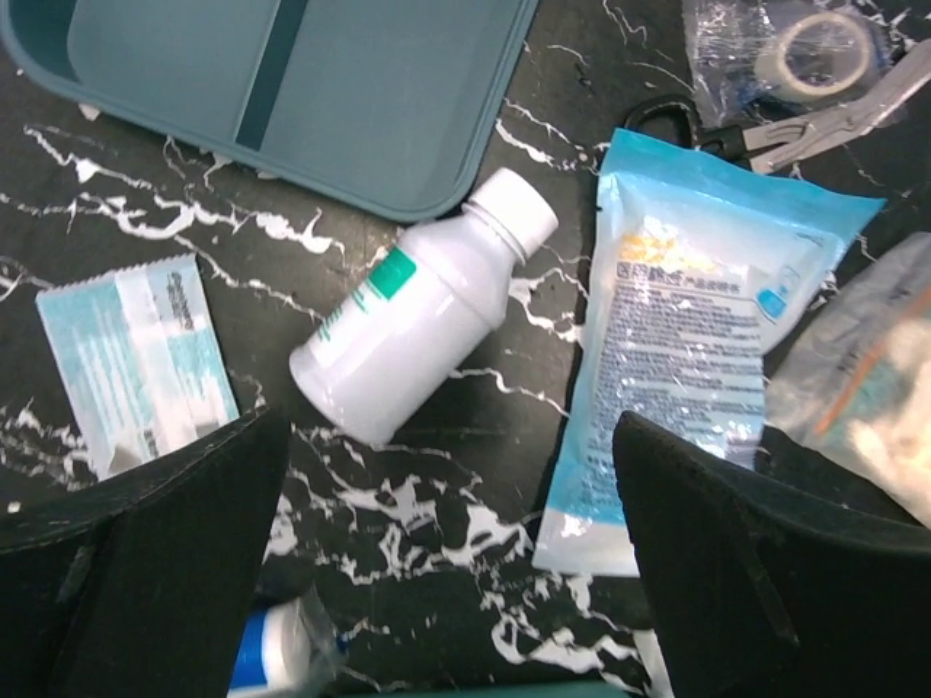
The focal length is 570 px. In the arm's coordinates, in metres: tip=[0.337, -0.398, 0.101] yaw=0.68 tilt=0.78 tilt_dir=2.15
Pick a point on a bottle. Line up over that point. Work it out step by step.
Bottle: at (424, 326)
Where the gripper would land: (437, 395)
Gap right in the image ≈ -0.005 m
Gap up in the image ≈ 0.024 m
Image right, in the arm's axes = (cos(yaw), sin(yaw)) = (cos(0.68), sin(0.68)) = (0.778, 0.629)
Image up, in the arm's axes = (-sin(yaw), cos(yaw)) = (-0.629, 0.778)
Move = gap right · image right + gap up · image up = -0.005 · (0.778, 0.629) + 0.024 · (-0.629, 0.778) = (-0.019, 0.016) m
Goal = tip + move = (0.337, -0.398) + (-0.019, 0.016) = (0.318, -0.382) m
Length of the move = √((-0.019)² + 0.016²) = 0.025 m
Lined up already (within 0.02 m)? 0.025 ≥ 0.02, so no
